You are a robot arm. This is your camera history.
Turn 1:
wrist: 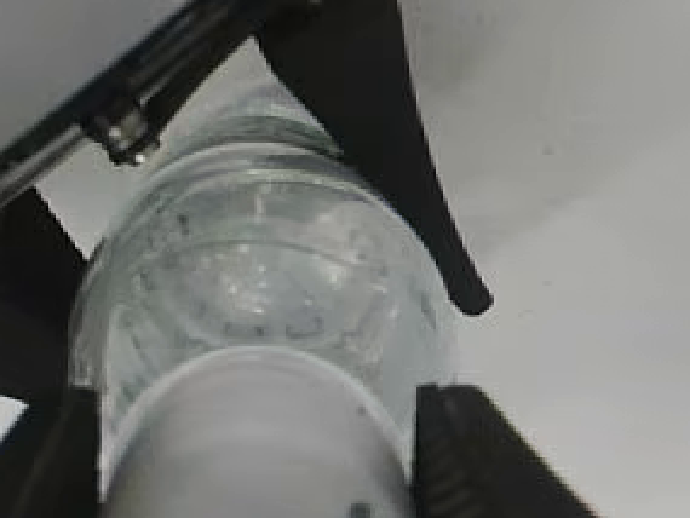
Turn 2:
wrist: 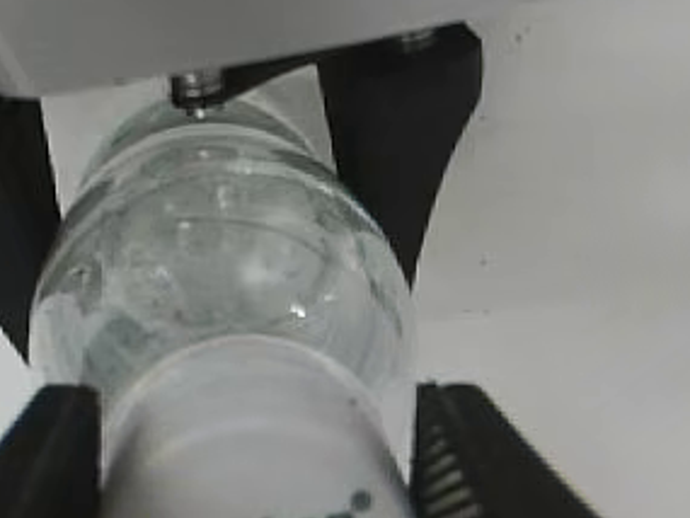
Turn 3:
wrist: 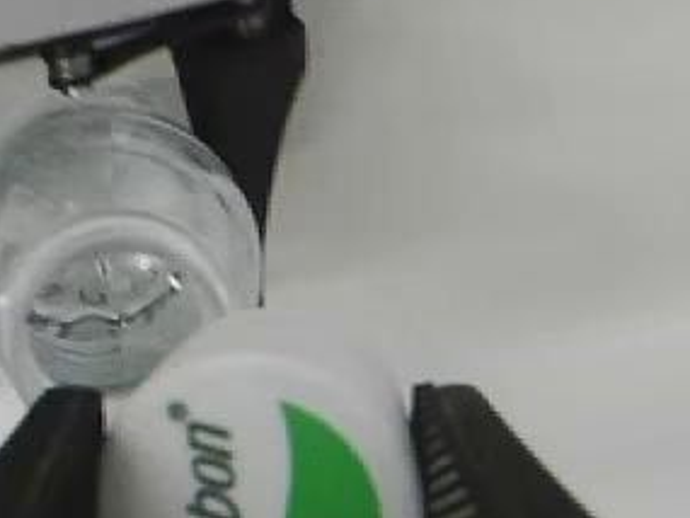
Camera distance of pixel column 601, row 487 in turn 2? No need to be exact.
Looks like 307 millimetres.
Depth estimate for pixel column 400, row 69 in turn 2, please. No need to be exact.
189 millimetres or so.
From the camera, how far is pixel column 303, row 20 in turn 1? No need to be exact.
I'd estimate 184 millimetres.
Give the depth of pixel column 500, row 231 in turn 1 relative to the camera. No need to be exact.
Looks like 284 millimetres.
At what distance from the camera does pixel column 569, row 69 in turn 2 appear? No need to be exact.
Close to 288 millimetres.
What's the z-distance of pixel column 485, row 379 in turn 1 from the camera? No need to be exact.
Somewhere near 291 millimetres.
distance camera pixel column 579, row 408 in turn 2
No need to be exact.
Its depth is about 303 millimetres.
